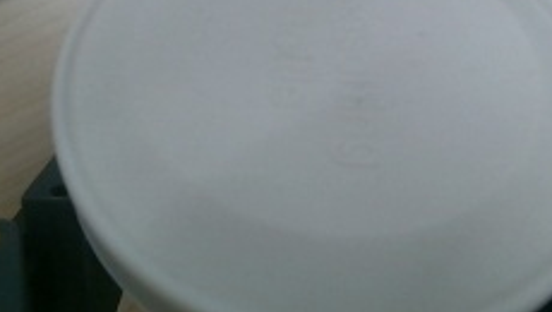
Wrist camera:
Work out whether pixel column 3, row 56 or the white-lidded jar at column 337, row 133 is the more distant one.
pixel column 3, row 56
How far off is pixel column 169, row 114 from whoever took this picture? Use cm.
7.1
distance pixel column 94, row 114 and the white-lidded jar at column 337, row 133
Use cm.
3.3
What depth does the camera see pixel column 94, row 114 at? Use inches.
2.8
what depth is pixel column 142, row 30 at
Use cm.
7.7
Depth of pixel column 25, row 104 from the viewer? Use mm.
211
